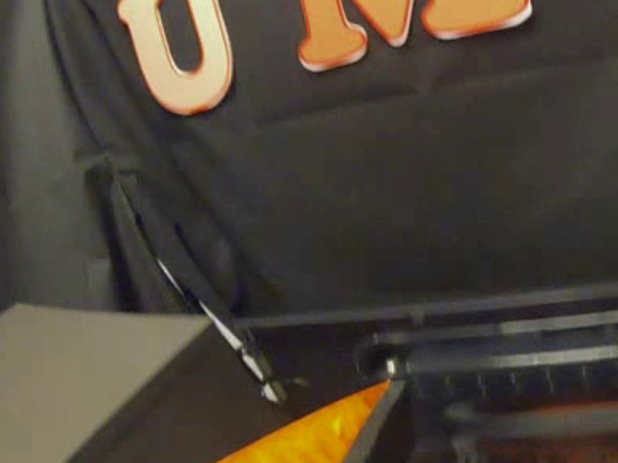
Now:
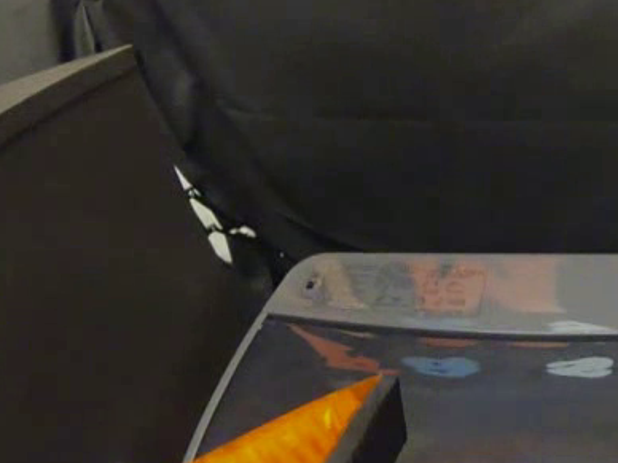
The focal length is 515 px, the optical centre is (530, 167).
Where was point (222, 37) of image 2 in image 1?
[255, 216]
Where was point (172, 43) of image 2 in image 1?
[209, 217]
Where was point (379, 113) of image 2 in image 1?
[417, 285]
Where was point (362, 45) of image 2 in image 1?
[392, 226]
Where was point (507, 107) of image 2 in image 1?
[535, 273]
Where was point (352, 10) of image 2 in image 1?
[378, 195]
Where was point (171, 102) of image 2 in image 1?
[215, 270]
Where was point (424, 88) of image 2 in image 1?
[456, 262]
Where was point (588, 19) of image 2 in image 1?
[598, 190]
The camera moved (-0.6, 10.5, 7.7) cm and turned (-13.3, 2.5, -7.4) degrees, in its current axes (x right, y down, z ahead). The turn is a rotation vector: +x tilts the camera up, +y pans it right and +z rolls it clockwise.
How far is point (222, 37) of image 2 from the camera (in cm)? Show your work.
Same point in image 1: (255, 216)
Lens distortion: too large to triangulate
Depth ≈ 79.1 cm
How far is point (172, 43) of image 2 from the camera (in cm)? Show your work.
Same point in image 1: (209, 217)
Lens distortion: too large to triangulate
Depth ≈ 85.7 cm
